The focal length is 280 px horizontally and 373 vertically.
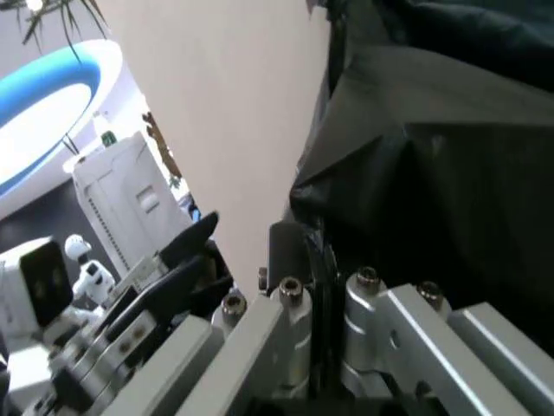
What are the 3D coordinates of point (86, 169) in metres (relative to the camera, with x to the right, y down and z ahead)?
(-0.762, -0.126, 1.133)

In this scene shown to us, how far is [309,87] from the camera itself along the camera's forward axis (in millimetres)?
306

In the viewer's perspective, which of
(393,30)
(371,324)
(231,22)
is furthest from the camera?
(231,22)

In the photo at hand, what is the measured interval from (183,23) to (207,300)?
0.760m

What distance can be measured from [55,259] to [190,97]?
1.087ft

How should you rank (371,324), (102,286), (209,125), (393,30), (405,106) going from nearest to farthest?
(371,324) < (405,106) < (393,30) < (209,125) < (102,286)

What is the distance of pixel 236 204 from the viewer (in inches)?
21.39

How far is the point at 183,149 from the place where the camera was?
60.3 cm

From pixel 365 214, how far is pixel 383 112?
36 mm

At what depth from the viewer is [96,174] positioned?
1.131 m

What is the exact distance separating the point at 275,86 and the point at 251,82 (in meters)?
0.043

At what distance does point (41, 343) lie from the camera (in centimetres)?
20.0

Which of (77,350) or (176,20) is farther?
(176,20)

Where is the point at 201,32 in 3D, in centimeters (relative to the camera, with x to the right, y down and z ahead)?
(-10.3, -18.9, 39.4)

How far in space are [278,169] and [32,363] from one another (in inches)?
11.94

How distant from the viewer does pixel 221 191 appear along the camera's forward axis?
56.8 centimetres

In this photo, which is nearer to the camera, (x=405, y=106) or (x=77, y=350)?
(x=405, y=106)

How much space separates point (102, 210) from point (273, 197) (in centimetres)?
97.6

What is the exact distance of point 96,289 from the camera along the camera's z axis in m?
2.911

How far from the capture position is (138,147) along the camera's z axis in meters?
1.237

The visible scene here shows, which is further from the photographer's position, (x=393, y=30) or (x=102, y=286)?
(x=102, y=286)

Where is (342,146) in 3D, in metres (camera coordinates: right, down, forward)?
(0.030, -0.021, 0.122)

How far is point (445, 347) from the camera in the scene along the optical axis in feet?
0.214
